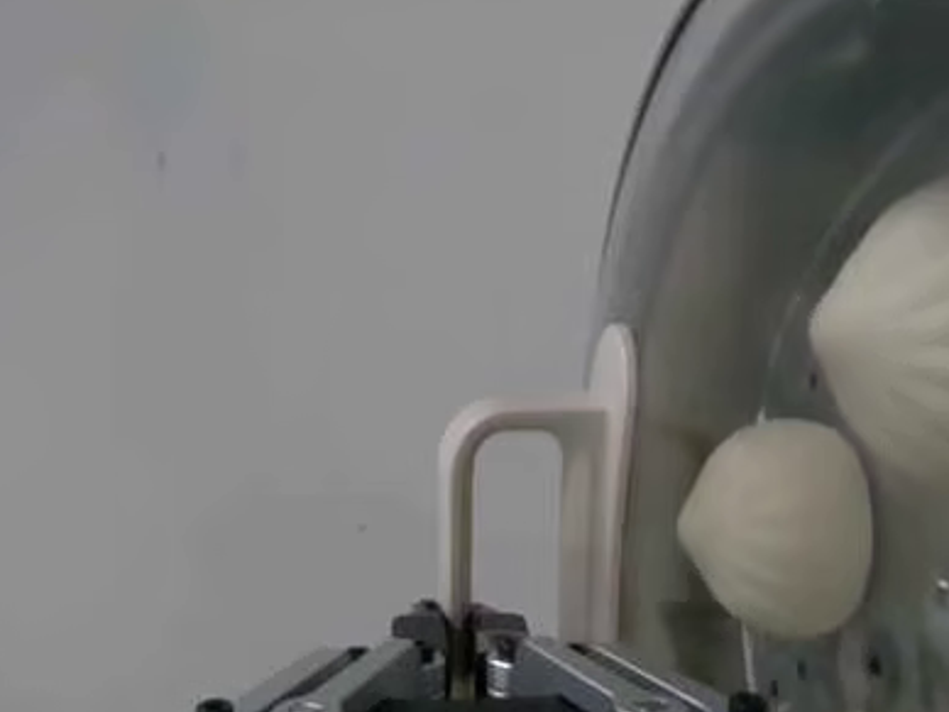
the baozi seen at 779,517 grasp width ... 6.4cm
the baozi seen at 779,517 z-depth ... 26.4cm
